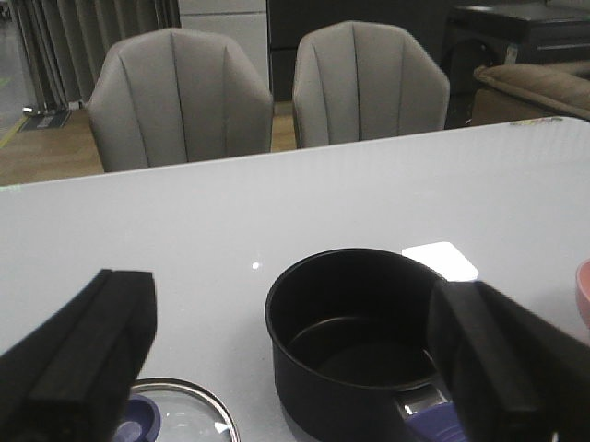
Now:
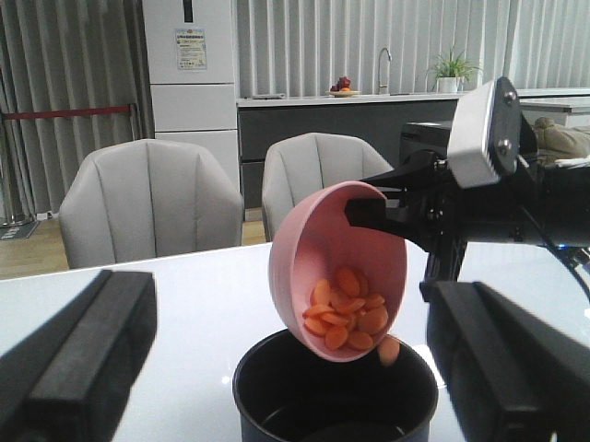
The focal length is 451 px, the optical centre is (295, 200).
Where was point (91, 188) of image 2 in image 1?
[118, 83]
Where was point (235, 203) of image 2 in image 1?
[265, 104]
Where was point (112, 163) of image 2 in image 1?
[136, 56]
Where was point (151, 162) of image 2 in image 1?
[177, 55]
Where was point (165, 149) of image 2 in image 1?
[190, 40]
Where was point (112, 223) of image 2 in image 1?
[140, 120]
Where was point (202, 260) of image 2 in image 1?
[232, 166]
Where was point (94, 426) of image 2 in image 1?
on the gripper
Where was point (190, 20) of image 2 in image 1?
out of view
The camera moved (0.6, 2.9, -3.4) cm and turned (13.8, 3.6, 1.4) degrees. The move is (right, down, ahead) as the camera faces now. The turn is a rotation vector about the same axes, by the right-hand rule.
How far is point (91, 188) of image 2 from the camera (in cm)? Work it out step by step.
Same point in image 1: (118, 83)
Lens distortion: small
With the camera's turn undone = (118, 83) rotated by (-13.8, -3.6, -1.4) degrees = (89, 197)
Parallax in y = 197 - 188 = 9 px, too small to triangulate
Estimated depth ≈ 121.0 cm
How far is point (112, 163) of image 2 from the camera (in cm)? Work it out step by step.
Same point in image 1: (136, 56)
Lens distortion: small
With the camera's turn undone = (136, 56) rotated by (-13.8, -3.6, -1.4) degrees = (109, 171)
Parallax in y = 171 - 163 = 8 px, too small to triangulate
Estimated depth ≈ 126.6 cm
